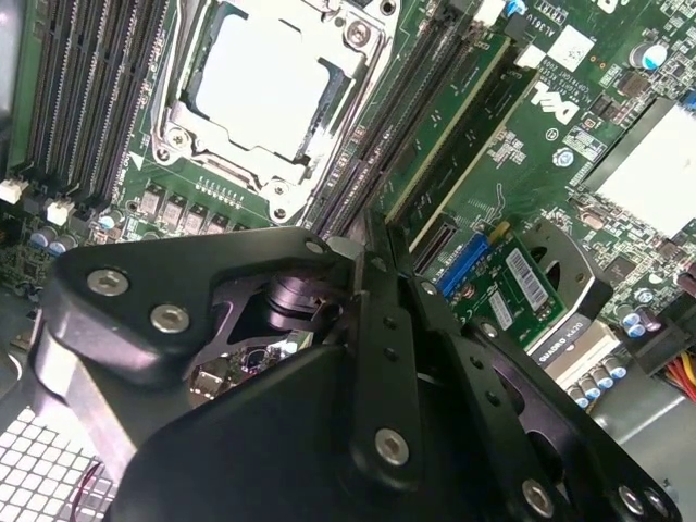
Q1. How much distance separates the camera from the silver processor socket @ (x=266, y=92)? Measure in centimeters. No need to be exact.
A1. Its depth is about 17 centimeters.

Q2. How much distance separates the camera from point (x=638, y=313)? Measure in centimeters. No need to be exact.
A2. Its depth is about 21 centimeters.

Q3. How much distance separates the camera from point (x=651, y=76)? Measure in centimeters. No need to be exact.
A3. Its depth is about 16 centimeters.

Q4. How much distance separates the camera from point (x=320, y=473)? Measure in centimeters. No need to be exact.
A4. Its depth is about 6 centimeters.

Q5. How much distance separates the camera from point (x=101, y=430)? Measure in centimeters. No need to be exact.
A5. Its depth is about 7 centimeters.

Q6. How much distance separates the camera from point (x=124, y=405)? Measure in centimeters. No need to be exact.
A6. Its depth is about 6 centimeters.

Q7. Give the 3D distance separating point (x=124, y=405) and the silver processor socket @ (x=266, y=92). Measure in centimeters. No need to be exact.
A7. 13 centimeters or so.

